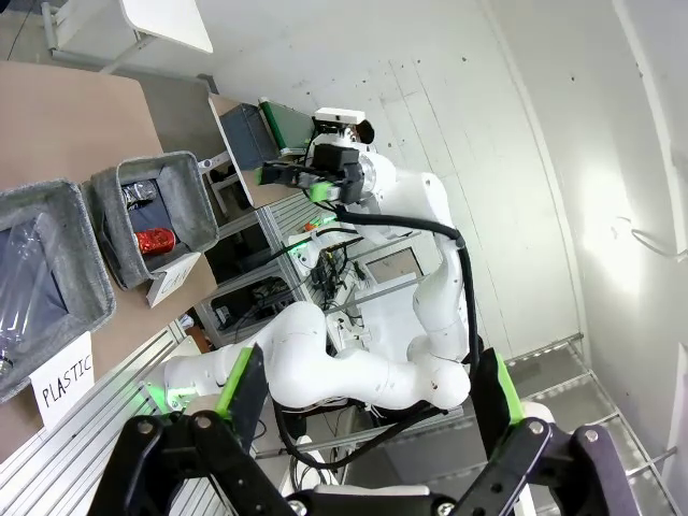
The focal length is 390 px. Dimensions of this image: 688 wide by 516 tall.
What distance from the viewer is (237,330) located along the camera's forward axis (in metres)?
2.162

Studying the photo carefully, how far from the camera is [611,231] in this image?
90.79 inches

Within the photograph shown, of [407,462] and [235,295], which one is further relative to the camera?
[407,462]

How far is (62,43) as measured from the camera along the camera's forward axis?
57.88 inches

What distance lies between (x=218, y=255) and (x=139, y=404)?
1665 millimetres

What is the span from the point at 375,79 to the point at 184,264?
9.255ft

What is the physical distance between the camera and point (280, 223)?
195.2 centimetres

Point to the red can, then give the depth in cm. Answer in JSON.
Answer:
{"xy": [155, 238], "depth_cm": 73.8}

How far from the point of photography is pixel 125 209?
23.13 inches

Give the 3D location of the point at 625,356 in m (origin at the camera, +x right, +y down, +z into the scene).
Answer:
(2.259, 0.746, 2.502)

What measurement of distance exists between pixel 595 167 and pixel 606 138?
1.035ft

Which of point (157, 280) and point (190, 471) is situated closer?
point (190, 471)

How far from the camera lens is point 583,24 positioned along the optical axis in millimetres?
1651

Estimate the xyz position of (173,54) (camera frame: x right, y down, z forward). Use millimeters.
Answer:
(-1275, -1564, 2426)

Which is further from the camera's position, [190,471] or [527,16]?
[527,16]

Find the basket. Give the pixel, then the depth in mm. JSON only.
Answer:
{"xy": [200, 201], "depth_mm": 844}

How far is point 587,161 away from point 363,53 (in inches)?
77.22

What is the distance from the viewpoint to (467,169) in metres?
3.112

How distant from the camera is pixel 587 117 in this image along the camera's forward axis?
2.089 meters
